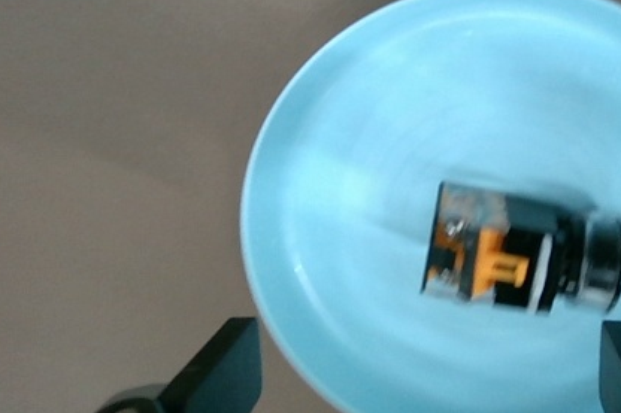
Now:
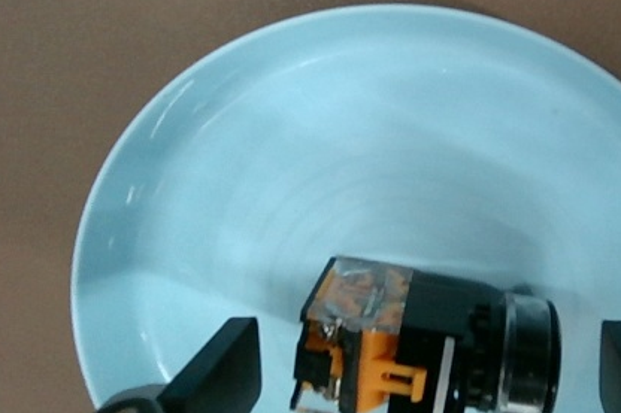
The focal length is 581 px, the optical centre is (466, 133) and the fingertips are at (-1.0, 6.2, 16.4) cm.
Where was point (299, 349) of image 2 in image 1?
[431, 244]
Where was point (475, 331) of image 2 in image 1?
[565, 231]
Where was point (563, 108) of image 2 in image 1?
out of view
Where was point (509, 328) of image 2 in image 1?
[588, 235]
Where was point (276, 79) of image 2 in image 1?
[399, 43]
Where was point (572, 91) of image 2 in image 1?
out of view
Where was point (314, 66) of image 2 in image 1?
[429, 31]
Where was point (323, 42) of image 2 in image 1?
[441, 11]
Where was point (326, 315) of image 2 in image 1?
[450, 220]
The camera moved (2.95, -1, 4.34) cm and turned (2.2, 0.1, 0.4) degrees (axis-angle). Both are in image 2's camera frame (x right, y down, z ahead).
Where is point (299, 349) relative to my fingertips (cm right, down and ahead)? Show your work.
In image 1: (431, 244)
Lens distortion: small
With the camera's turn undone = (431, 244) rotated by (-2.2, -0.1, -0.4) degrees = (431, 268)
Parallax in x = 431 − 299 = 132 px
Pixels from centre = 431 − 466 = -35 px
Depth = (focal length × move right − pixels from centre × move ahead) / parallax = (581 × 2.95 − (-35) × 4.34) / 132 = (1713.95 − (-151.9)) / 132 = 1865.85 / 132 = 14.1 cm
Right of the camera = (x − centre x) × depth / focal length = (299 − 466) × 14.1 / 581 = -4.1 cm
Down from the camera = (y − centre y) × depth / focal length = (349 − 133) × 14.1 / 581 = 5.2 cm
Offset = (right, down, depth) − fingertips = (-4.1, 5.2, 14.1) − (-1.0, 6.2, 16.4) = (-3.1, -1.0, -2.3) cm
Between the fingers? maybe
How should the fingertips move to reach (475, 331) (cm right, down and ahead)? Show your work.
In image 1: (565, 231)
Lens distortion: small
With the camera's turn undone = (565, 231) rotated by (-2.2, -0.1, -0.4) degrees = (565, 253)
Parallax in x = 565 − 475 = 90 px
Pixels from centre = 565 − 466 = 99 px
Depth = (focal length × move right − pixels from centre × move ahead) / parallax = (581 × 2.95 − 99 × 4.34) / 90 = (1713.95 − 429.66) / 90 = 1284.29 / 90 = 14.3 cm
Right of the camera = (x − centre x) × depth / focal length = (475 − 466) × 14.3 / 581 = 0.2 cm
Down from the camera = (y − centre y) × depth / focal length = (331 − 133) × 14.3 / 581 = 4.9 cm
Offset = (right, down, depth) − fingertips = (0.2, 4.9, 14.3) − (-1.0, 6.2, 16.4) = (1.2, -1.3, -2.1) cm
Between the fingers? maybe
